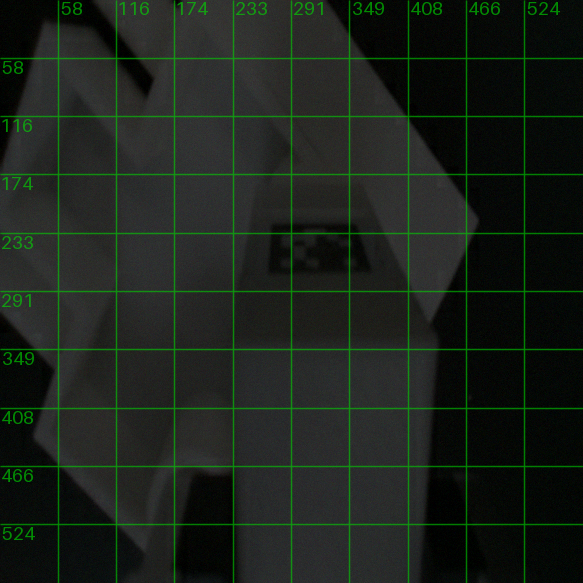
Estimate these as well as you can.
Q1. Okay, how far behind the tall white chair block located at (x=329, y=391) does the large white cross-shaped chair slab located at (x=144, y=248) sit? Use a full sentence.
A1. Along the optical axis, the large white cross-shaped chair slab located at (x=144, y=248) lies beyond the tall white chair block located at (x=329, y=391) by 9.9 cm.

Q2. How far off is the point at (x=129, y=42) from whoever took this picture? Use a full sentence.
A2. The z-distance from the camera to the point at (x=129, y=42) is 14.1 cm.

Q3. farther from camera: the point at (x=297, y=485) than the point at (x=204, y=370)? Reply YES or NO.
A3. NO

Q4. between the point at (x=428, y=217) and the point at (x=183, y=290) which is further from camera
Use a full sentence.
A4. Of the point at (x=428, y=217) and the point at (x=183, y=290), the one with the larger depth is the point at (x=183, y=290).

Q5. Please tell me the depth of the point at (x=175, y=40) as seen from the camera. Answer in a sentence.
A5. The distance between the camera and the point at (x=175, y=40) comes out to 12.7 cm.

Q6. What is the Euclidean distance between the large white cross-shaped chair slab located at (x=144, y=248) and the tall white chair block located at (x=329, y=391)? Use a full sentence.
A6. Going straight from the large white cross-shaped chair slab located at (x=144, y=248) to the tall white chair block located at (x=329, y=391) covers 11.9 cm.

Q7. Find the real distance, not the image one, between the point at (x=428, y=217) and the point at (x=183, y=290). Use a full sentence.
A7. A string stretched from the point at (x=428, y=217) to the point at (x=183, y=290) would measure 9.5 cm.

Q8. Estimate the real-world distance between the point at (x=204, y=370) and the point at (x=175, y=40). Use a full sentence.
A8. The point at (x=204, y=370) and the point at (x=175, y=40) are 7.6 cm apart.

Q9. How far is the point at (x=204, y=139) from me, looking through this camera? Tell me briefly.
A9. The depth of the point at (x=204, y=139) is 15.5 cm.

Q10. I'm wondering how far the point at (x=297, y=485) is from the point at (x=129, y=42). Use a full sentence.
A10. The 3D distance between the point at (x=129, y=42) and the point at (x=297, y=485) comes to 11.5 cm.

